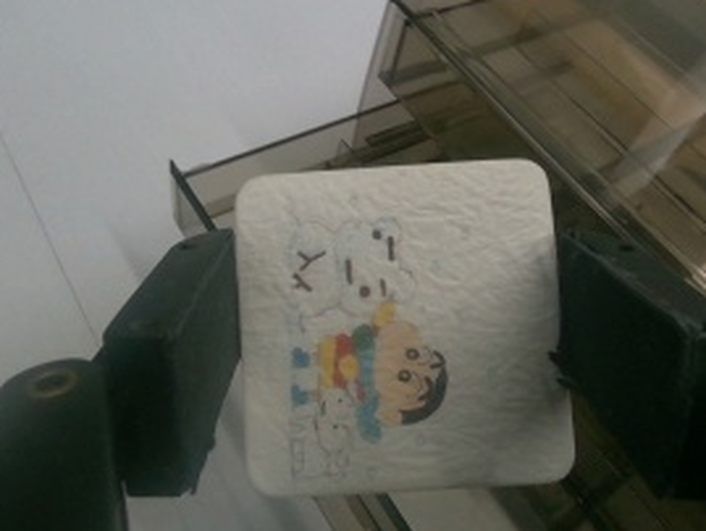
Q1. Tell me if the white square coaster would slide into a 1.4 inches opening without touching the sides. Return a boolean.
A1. false

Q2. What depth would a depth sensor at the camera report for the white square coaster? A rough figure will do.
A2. 3 inches

